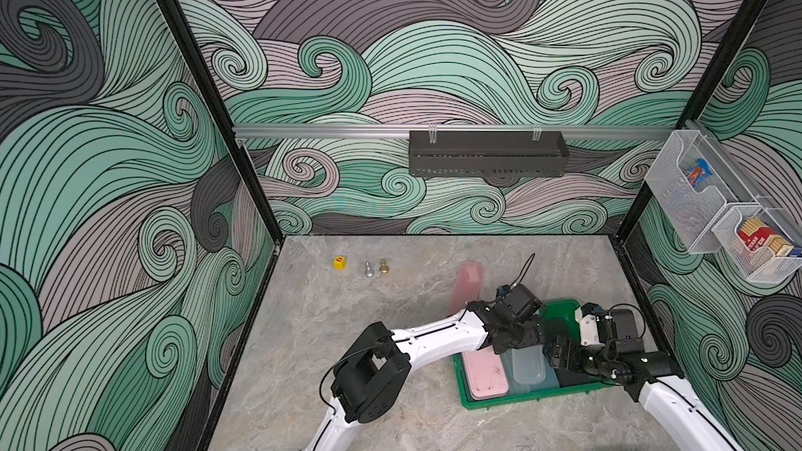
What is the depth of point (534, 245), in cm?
122.0
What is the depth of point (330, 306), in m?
1.057
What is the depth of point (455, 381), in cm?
86.4
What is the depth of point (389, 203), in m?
1.177
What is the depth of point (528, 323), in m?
0.798
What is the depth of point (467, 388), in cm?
87.4
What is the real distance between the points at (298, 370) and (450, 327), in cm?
52.7
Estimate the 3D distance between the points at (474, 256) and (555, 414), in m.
0.529
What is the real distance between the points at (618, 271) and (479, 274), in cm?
44.4
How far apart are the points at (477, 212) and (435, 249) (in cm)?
18.9
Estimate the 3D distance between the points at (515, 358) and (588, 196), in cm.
61.1
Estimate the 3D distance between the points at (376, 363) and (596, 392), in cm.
55.6
